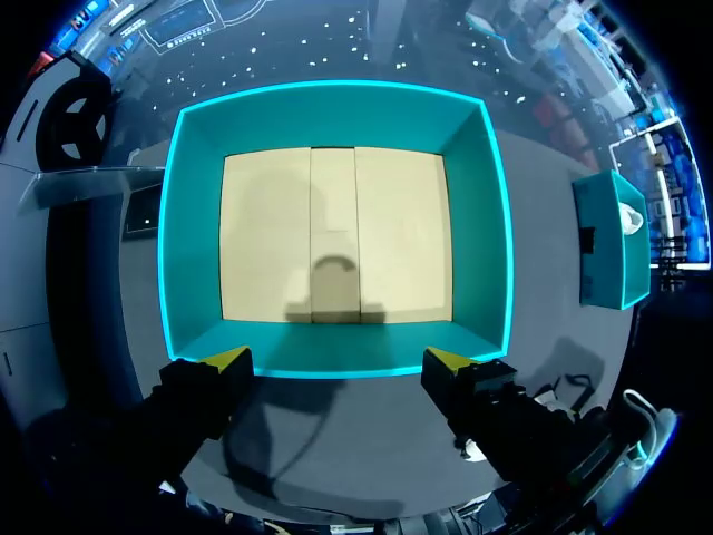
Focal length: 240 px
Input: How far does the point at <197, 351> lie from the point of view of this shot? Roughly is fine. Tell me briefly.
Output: 0.21 metres, roughly.
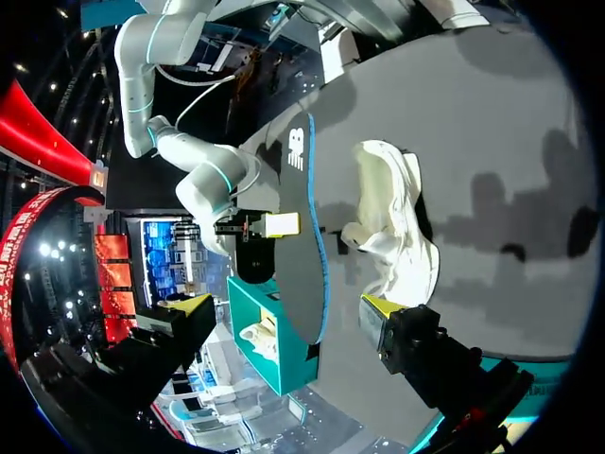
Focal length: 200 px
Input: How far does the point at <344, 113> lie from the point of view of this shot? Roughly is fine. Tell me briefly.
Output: 0.42 metres, roughly.
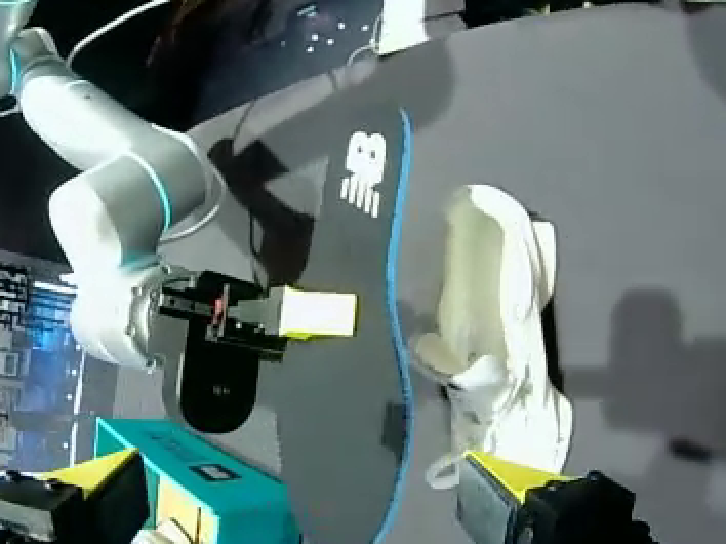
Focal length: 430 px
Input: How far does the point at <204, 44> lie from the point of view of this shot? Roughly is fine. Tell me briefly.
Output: 2.72 metres, roughly.
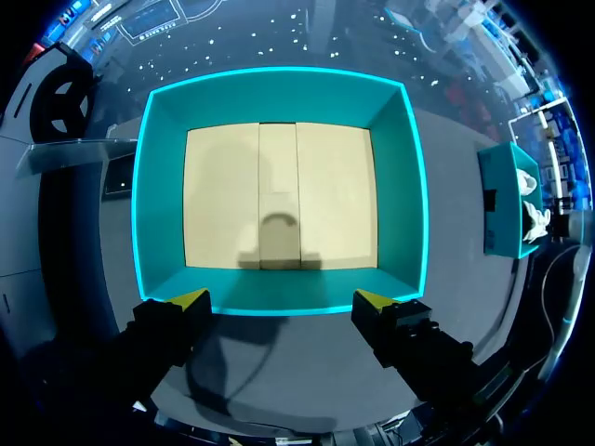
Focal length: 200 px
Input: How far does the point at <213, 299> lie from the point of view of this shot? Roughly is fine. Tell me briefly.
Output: 0.21 metres, roughly.
